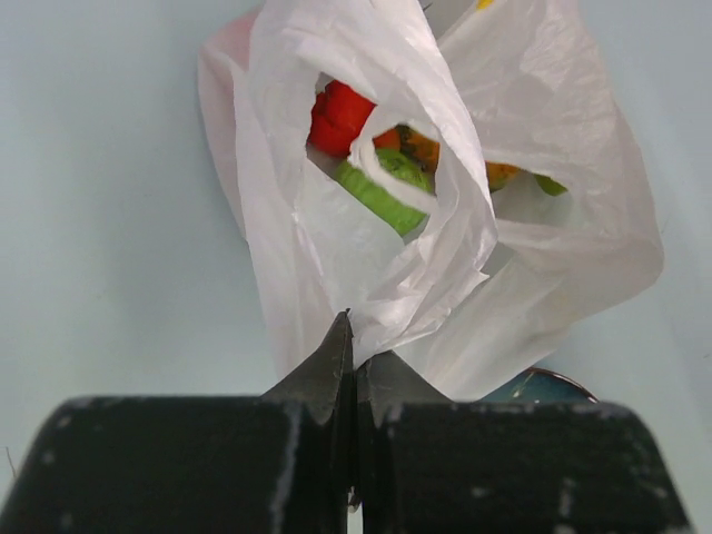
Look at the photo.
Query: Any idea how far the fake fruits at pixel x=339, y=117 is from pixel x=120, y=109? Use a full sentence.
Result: The fake fruits at pixel x=339, y=117 and pixel x=120, y=109 sit about 16.3cm from each other.
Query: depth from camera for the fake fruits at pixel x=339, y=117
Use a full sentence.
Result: The distance from the camera to the fake fruits at pixel x=339, y=117 comes out to 33.6cm.
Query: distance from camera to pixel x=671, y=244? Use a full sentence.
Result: The estimated depth of pixel x=671, y=244 from the camera is 45.6cm.
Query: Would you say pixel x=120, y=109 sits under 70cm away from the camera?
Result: Yes.
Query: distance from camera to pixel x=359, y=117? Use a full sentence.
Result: Relative to the camera, pixel x=359, y=117 sits at a depth of 33.6cm.
